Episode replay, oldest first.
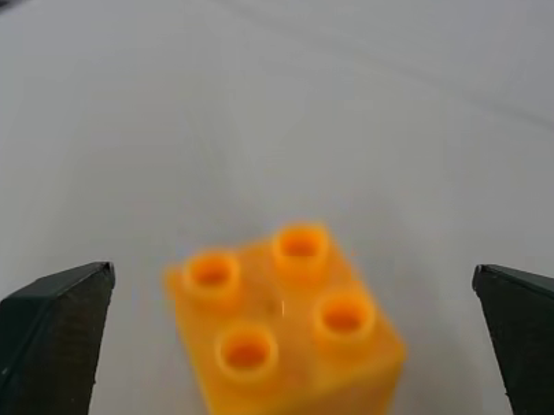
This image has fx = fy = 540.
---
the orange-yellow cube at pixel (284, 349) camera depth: 9.4 centimetres
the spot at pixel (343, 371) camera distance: 9.0 centimetres
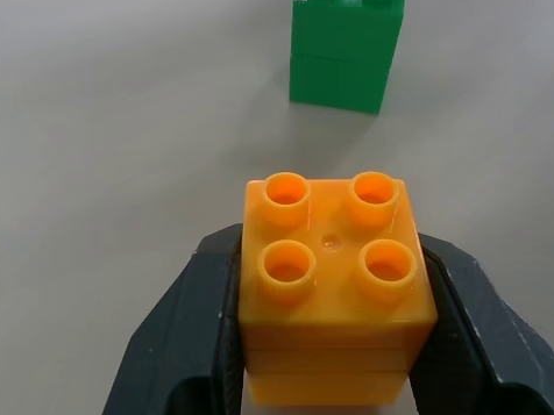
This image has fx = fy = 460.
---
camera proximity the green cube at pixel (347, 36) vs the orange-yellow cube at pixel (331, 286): The orange-yellow cube
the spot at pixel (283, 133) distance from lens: 16.2 centimetres
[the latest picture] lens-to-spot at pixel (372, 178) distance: 8.4 centimetres
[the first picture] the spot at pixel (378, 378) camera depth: 9.3 centimetres
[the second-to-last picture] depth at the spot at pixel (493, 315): 9.6 centimetres
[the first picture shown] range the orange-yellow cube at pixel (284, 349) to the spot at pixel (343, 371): 1.1 centimetres
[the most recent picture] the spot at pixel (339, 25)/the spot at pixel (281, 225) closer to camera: The spot at pixel (281, 225)
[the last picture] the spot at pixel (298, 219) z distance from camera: 8.1 centimetres
